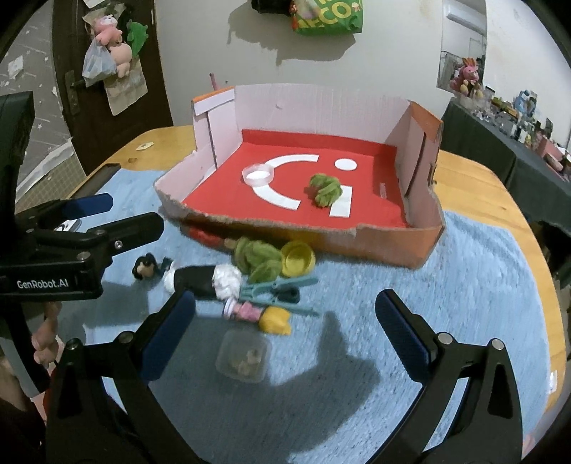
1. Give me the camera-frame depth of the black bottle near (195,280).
Depth: 6.2 inches.
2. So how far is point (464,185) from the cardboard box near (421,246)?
10.2 inches or so.
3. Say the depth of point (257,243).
Around 6.8 inches.
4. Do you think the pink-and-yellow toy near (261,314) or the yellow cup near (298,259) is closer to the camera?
The pink-and-yellow toy is closer to the camera.
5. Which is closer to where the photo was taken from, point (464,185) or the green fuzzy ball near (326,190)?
The green fuzzy ball near (326,190) sits closer.
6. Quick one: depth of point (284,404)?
About 4.4 inches.
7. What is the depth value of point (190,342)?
Approximately 5.6 inches.
